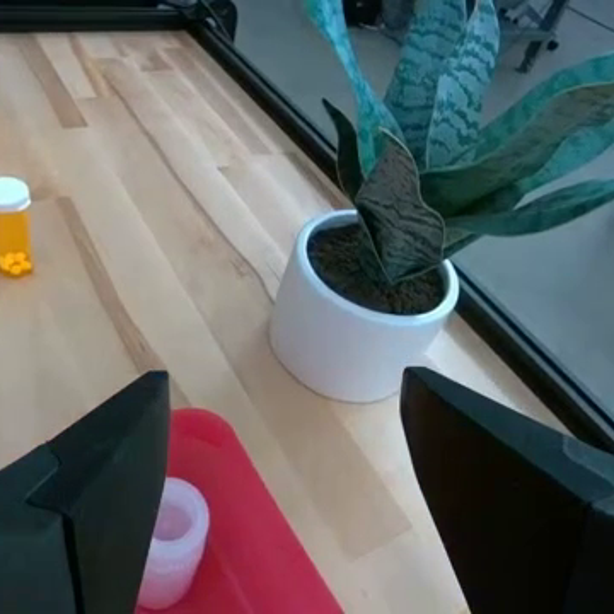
As viewed by the camera, the gripper fingers sit, relative to the orange-tinted bottle located at <7, 225>, on the right.
Compared with the orange-tinted bottle located at <7, 225>, the red bin located at <249, 497> is, in distance from the camera, closer.
Horizontal move in the image needed to bring the red bin located at <249, 497> to the orange-tinted bottle located at <7, 225>: left.
Gripper direction (vertical, image) to get away from the red bin located at <249, 497>: up.
